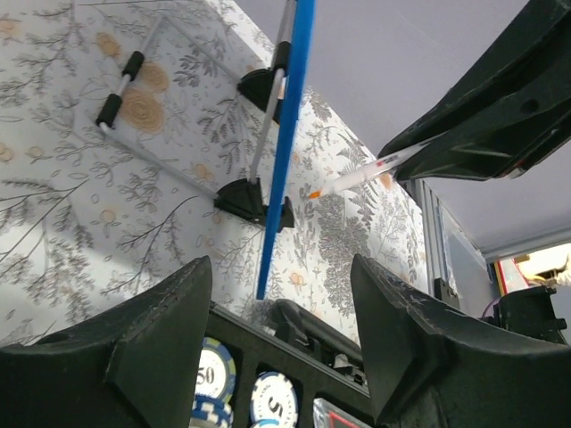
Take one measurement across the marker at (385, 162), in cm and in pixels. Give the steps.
Physical span ~ 7.8 cm
Endpoints: (314, 198), (425, 144)
Span in the image = sqrt((425 - 314)**2 + (198 - 144)**2) = 123 px
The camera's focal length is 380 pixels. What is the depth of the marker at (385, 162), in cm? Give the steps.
Depth = focal length * physical span / span in the image = 380 * 7.8 / 123 = 24.1 cm
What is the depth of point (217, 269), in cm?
29.7
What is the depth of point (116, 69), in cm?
28.9
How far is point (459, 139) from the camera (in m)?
0.22
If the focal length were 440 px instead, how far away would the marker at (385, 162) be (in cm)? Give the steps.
Depth = focal length * physical span / span in the image = 440 * 7.8 / 123 = 27.9 cm
